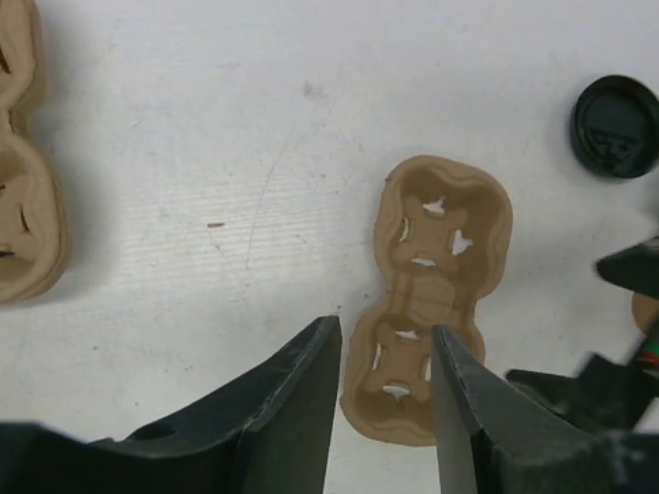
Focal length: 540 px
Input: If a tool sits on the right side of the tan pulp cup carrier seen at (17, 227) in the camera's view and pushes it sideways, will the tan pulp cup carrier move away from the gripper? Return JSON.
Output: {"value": "yes"}
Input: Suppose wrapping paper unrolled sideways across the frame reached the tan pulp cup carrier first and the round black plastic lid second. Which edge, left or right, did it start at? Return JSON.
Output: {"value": "left"}
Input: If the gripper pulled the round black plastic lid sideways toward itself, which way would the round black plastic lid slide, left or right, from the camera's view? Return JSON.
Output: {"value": "left"}
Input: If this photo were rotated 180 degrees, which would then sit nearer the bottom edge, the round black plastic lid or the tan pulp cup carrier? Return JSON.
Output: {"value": "the round black plastic lid"}
